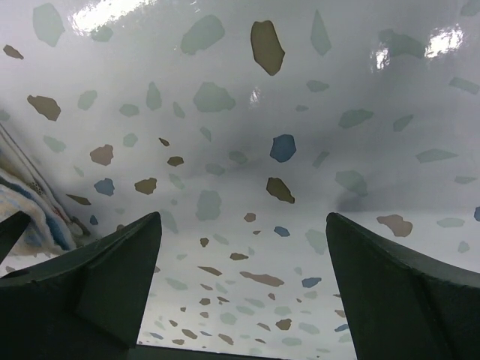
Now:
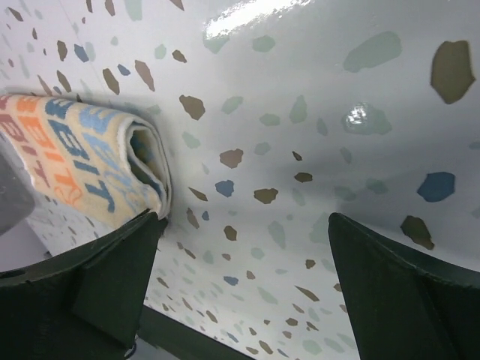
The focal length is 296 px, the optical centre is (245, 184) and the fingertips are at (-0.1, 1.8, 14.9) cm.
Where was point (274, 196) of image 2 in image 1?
[154, 185]
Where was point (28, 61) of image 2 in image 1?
out of view
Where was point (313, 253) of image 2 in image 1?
[205, 231]
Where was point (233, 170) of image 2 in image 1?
[108, 167]
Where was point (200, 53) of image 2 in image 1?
[36, 48]
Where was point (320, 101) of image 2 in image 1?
[170, 86]
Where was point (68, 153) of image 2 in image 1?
out of view
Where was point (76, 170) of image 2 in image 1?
out of view
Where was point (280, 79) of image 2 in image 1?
[127, 68]
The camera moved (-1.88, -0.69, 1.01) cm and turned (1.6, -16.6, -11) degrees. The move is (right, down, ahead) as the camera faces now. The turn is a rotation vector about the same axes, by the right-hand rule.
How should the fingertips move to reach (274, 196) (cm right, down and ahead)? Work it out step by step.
Match in image 1: (154, 185)
Lens distortion: small
Without the rotation = (154, 185) rotated by (-1.6, 16.6, 11) degrees = (243, 184)
Disparity in x = 243 − 274 = -31 px
Pixels from centre = 243 − 245 = -2 px
Depth = (focal length × move right − pixels from centre × move ahead) / disparity = (296 × (-1.88) − (-2) × 1.01) / (-31) = (-556.48 − (-2.02)) / (-31) = -554.46 / (-31) = 17.9 cm
Right of the camera = (x − centre x) × depth / focal length = (274 − 245) × 17.9 / 296 = 1.8 cm
Down from the camera = (y − centre y) × depth / focal length = (196 − 184) × 17.9 / 296 = 0.7 cm
From the fingertips = (right, down, depth) − fingertips = (1.8, 0.7, 17.9) − (-0.1, 1.8, 14.9) = (1.9, -1.1, 3.0) cm
If I closed now, would that point be between the fingertips? no
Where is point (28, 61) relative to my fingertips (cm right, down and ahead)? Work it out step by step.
Match in image 1: out of view, so can't triangulate
Depth by eye ≈ 26.6 cm
Right of the camera ≈ -19.9 cm
Down from the camera ≈ -11.3 cm
From the fingertips = (right, down, depth) − fingertips = (-19.9, -11.3, 26.6) − (-0.1, 1.8, 14.9) = (-19.8, -13.1, 11.7) cm
If I closed now, would that point be between the fingertips? no
